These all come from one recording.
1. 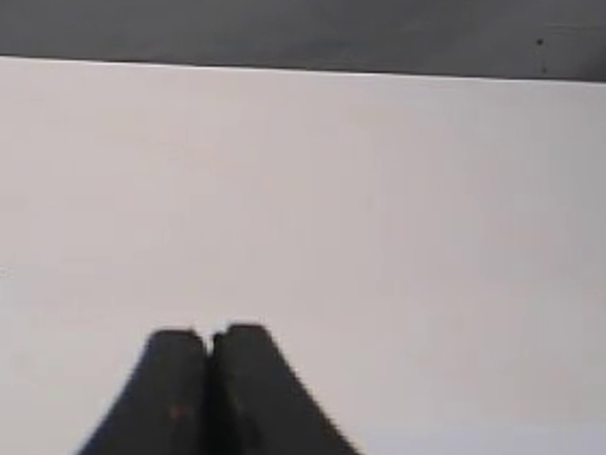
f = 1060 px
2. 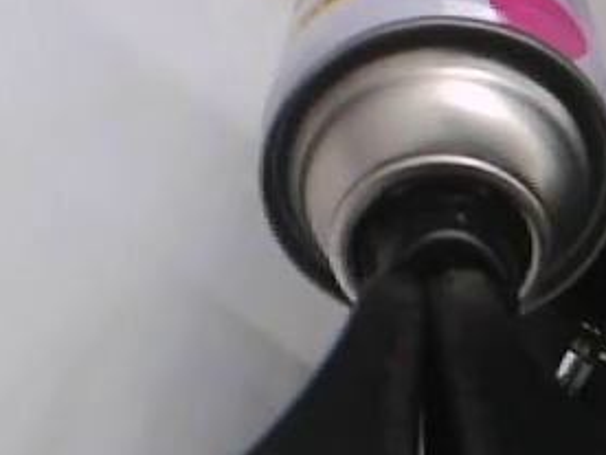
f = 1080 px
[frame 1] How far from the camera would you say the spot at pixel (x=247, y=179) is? Estimated at 600mm.
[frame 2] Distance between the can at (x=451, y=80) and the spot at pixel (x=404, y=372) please That's roughly 58mm.
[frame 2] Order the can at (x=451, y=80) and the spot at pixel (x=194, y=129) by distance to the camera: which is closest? The can at (x=451, y=80) is closer to the camera.
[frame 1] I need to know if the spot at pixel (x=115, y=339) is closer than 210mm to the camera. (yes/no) No.
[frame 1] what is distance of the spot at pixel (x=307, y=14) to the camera Around 1093mm.
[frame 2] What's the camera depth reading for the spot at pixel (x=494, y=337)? About 100mm.
